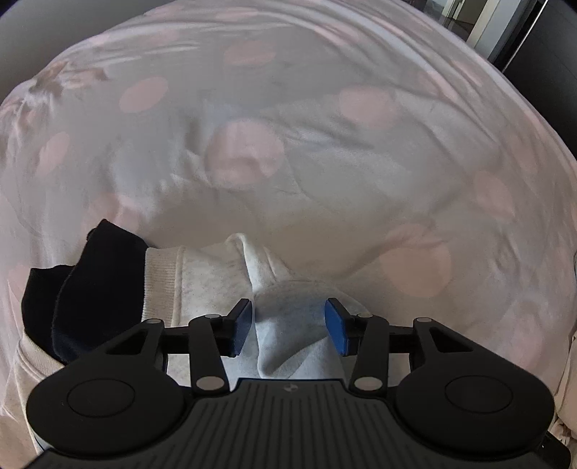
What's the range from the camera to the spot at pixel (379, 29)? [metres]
0.341 metres
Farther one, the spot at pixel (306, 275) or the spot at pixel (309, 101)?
the spot at pixel (309, 101)
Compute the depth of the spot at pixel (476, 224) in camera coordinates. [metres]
0.224 metres
